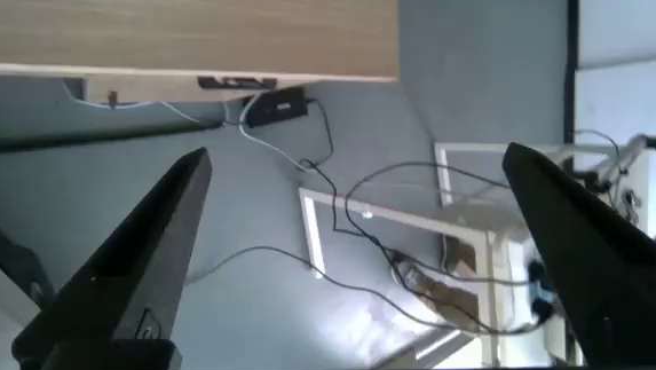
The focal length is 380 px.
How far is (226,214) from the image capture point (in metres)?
1.176

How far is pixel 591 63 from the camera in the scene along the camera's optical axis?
98.69 inches

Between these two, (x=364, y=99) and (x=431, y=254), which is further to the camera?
(x=431, y=254)

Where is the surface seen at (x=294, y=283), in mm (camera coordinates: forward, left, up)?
(1361, 120, -354)

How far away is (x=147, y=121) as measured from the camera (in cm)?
100.8

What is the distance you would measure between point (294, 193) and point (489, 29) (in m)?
1.395

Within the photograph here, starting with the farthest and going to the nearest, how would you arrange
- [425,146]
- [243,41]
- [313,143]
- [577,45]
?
1. [577,45]
2. [425,146]
3. [313,143]
4. [243,41]

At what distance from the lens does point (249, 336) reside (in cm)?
127.4

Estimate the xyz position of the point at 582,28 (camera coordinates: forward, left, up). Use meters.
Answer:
(2.484, -1.715, 1.059)

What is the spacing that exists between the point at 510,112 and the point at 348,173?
1173 millimetres

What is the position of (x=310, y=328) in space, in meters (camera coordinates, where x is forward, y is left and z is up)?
(1.420, 0.065, -0.538)

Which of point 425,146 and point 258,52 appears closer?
point 258,52

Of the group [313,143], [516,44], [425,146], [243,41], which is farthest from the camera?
[516,44]

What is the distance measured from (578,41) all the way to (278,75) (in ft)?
9.471

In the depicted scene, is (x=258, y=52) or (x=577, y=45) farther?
(x=577, y=45)

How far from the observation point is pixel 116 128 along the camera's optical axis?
0.966m

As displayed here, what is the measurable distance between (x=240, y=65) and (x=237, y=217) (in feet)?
2.849

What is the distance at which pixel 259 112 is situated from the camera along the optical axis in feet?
3.859

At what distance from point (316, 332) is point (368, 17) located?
1242 millimetres

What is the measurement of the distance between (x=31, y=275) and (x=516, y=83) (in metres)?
2.285

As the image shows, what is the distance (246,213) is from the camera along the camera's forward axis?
1214mm

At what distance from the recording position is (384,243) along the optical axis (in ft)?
5.259

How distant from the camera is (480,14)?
1853mm
